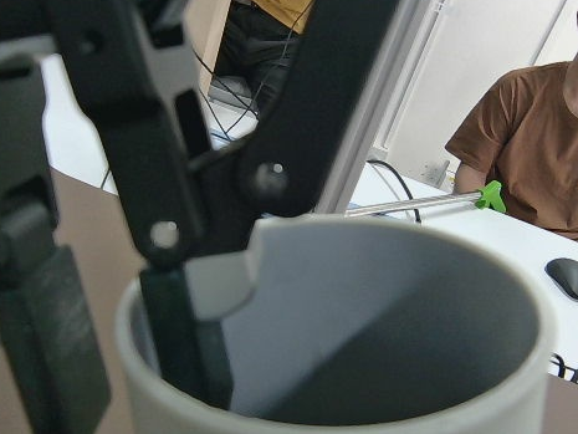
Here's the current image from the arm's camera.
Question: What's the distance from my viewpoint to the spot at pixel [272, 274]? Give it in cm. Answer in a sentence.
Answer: In camera coordinates, the spot at pixel [272, 274] has a depth of 15.1 centimetres.

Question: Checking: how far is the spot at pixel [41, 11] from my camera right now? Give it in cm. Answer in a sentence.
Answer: From the lens, the spot at pixel [41, 11] is about 9.4 centimetres away.

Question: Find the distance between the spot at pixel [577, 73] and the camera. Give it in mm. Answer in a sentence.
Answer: The distance from the camera to the spot at pixel [577, 73] is 1469 millimetres.

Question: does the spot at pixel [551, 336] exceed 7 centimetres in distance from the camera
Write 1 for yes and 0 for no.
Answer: 1

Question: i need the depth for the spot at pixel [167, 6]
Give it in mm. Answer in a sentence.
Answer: The spot at pixel [167, 6] has a depth from the camera of 101 millimetres.

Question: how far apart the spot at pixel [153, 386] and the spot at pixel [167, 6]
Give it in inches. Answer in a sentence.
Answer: The distance separating the spot at pixel [153, 386] and the spot at pixel [167, 6] is roughly 2.6 inches.

